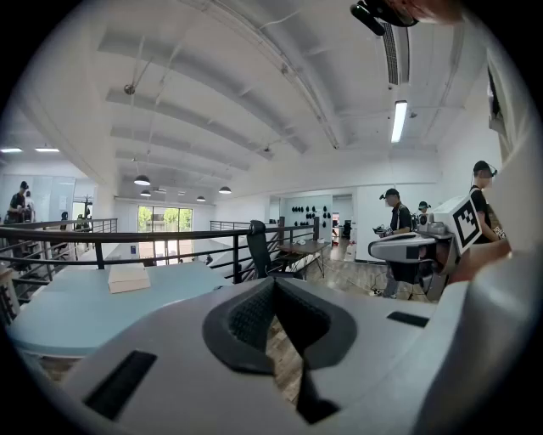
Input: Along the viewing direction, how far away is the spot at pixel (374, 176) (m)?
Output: 2.89 m
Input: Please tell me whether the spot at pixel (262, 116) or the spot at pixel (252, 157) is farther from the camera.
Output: the spot at pixel (252, 157)
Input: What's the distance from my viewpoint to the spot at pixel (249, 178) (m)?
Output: 5.65 m
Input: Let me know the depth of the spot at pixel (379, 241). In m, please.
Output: 0.17 m
